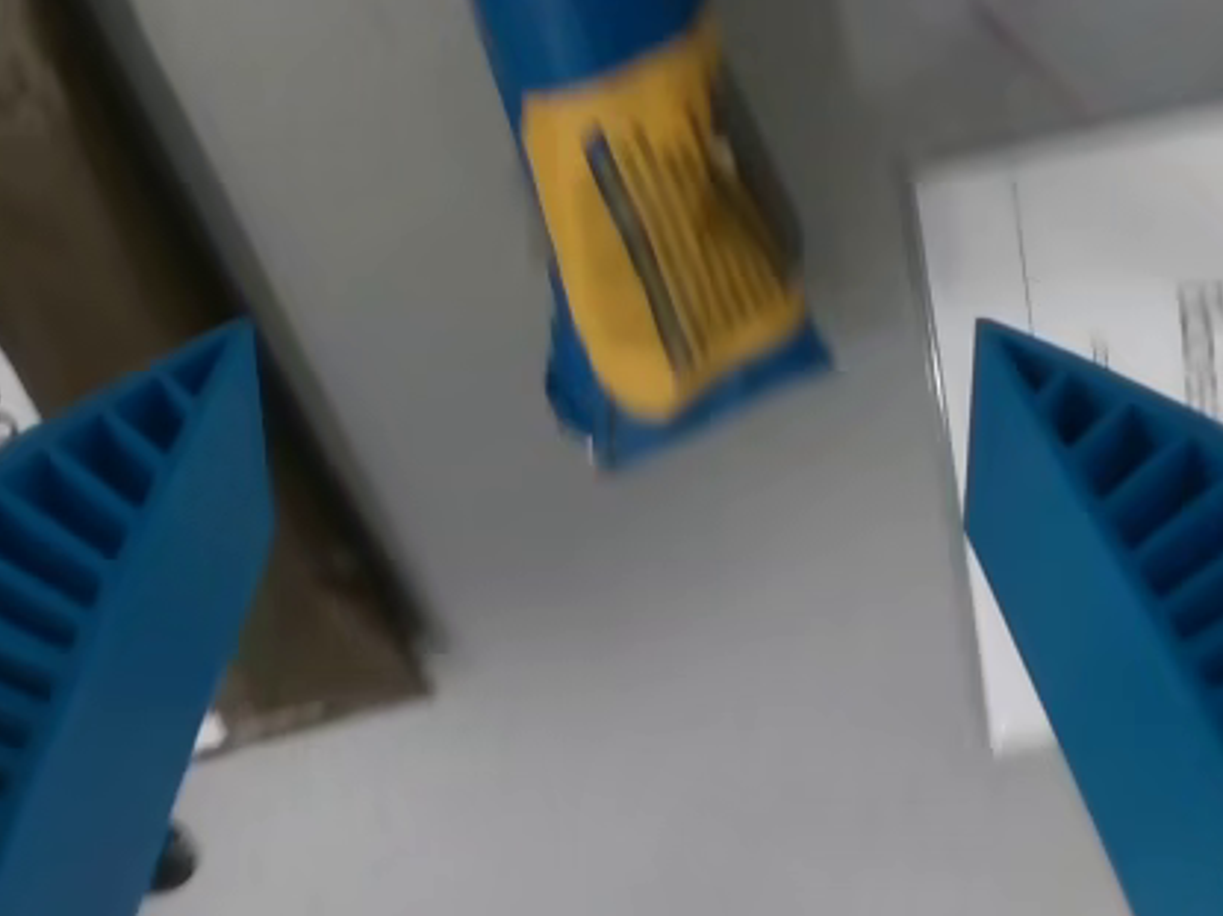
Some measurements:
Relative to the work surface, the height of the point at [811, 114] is 0.000 m.
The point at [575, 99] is 0.032 m above the work surface.
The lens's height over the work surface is 0.256 m.
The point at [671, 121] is 0.031 m above the work surface.
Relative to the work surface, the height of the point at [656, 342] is 0.031 m.
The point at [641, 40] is 0.031 m above the work surface.
